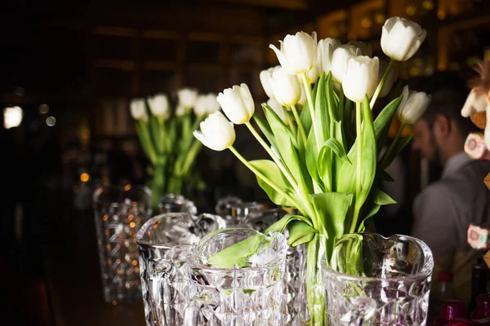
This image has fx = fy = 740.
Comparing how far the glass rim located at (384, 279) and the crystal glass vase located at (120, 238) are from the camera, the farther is the crystal glass vase.
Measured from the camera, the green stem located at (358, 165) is 90.8 cm away.
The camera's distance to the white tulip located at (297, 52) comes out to 89.5 cm.
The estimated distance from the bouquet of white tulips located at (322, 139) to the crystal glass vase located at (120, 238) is 58.6 cm.
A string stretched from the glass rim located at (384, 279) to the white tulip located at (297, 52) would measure 28.9 cm.
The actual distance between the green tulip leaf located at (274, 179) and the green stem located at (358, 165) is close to 14.7 cm.
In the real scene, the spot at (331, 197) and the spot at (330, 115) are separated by 11.2 cm, point to point.
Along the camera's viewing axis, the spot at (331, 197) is 90.3 cm out.
